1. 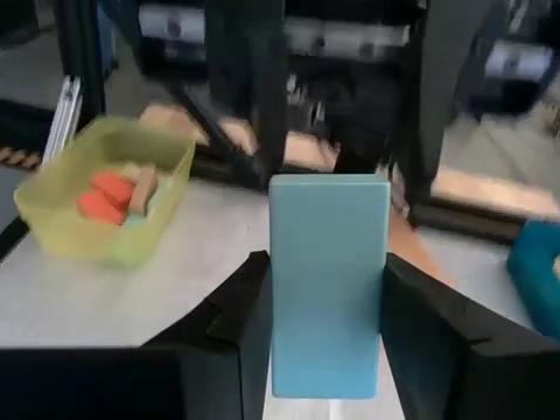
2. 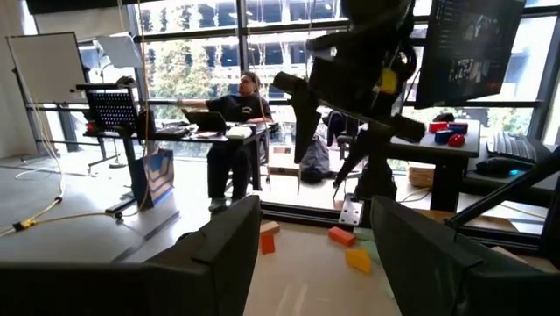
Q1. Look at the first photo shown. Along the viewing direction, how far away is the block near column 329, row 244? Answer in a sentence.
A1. The distance between the lens and the block near column 329, row 244 is 9.7 centimetres.

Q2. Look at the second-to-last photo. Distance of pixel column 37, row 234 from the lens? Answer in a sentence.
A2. Pixel column 37, row 234 lies at roughly 36.5 centimetres from the camera.

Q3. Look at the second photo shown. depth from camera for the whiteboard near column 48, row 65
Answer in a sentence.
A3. The depth of the whiteboard near column 48, row 65 is 346.9 centimetres.

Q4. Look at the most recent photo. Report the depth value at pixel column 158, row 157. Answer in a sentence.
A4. The photo places pixel column 158, row 157 at a depth of 296.4 centimetres.

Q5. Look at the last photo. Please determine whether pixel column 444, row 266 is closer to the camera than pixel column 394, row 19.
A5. yes

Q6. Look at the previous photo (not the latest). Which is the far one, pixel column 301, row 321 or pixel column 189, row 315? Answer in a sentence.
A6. Depth comparison of pixel column 301, row 321 and pixel column 189, row 315: the farther is pixel column 301, row 321.

